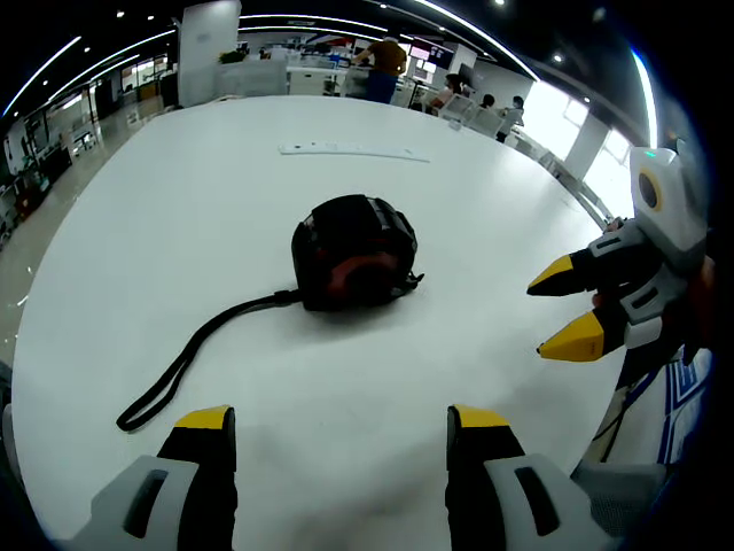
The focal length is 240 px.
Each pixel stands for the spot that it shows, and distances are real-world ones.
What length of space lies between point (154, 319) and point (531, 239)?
572 millimetres

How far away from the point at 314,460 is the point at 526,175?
1.096 meters

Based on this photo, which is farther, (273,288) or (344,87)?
(344,87)

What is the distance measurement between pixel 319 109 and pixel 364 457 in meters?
0.781

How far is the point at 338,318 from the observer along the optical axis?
0.198 meters

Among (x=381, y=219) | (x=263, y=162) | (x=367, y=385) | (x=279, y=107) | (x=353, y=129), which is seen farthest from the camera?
(x=279, y=107)

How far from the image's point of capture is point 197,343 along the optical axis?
0.516ft

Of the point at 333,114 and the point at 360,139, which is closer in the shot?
the point at 360,139

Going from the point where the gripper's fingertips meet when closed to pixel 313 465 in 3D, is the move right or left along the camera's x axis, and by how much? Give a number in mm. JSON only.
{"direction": "left", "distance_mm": 29}

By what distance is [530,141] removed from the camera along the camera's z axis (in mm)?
3024

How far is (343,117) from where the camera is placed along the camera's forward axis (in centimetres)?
53.6

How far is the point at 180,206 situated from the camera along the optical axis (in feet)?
0.789

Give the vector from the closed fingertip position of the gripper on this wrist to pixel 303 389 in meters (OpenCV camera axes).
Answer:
(-0.038, 0.011, 0.044)

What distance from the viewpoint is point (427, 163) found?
0.437m

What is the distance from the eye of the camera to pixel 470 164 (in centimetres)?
51.9

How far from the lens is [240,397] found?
14.6 cm

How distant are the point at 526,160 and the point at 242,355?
1574 millimetres

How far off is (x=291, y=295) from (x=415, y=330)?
4.32 inches

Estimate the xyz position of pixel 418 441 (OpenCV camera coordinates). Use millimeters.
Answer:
(48, 111, 150)

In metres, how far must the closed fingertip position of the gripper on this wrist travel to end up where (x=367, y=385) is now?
0.056

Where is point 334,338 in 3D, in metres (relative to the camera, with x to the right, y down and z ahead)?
(-0.014, 0.037, 0.187)

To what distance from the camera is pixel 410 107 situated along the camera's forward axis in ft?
9.962

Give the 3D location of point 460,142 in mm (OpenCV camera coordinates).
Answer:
(363, -496, 648)

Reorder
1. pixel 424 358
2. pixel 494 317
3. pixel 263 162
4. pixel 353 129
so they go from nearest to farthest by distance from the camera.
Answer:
pixel 424 358, pixel 494 317, pixel 263 162, pixel 353 129

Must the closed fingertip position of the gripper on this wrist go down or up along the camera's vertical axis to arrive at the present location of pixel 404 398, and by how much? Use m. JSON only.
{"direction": "down", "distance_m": 0.023}

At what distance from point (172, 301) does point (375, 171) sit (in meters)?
0.338

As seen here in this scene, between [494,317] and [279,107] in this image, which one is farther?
[279,107]
